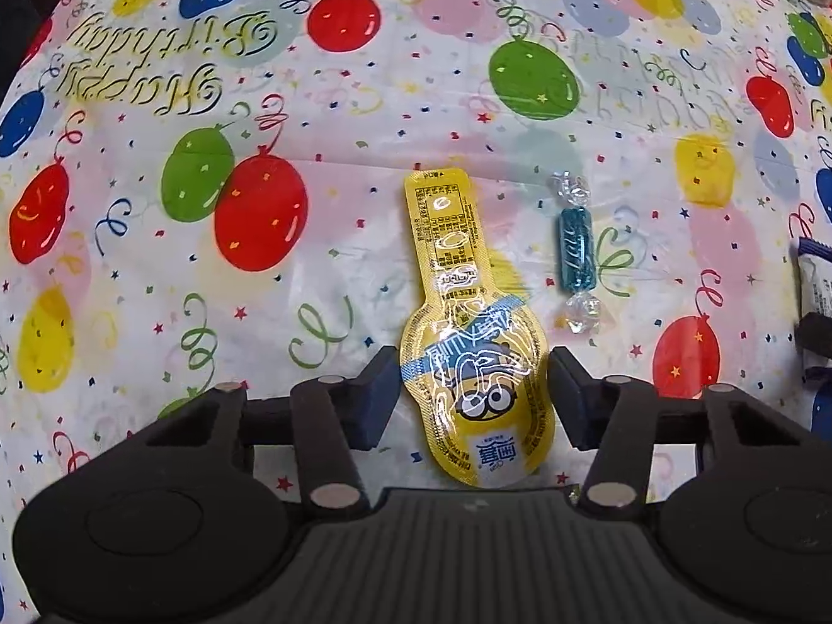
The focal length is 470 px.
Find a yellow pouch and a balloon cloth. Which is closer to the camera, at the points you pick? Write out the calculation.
Yellow pouch: at (473, 380), depth ≈ 15.4 cm
Balloon cloth: at (379, 128), depth ≈ 20.1 cm
Comparison: 15.4 < 20.1
Answer: yellow pouch
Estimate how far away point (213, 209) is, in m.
0.175
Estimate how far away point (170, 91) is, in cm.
19.0
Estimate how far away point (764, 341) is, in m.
0.197
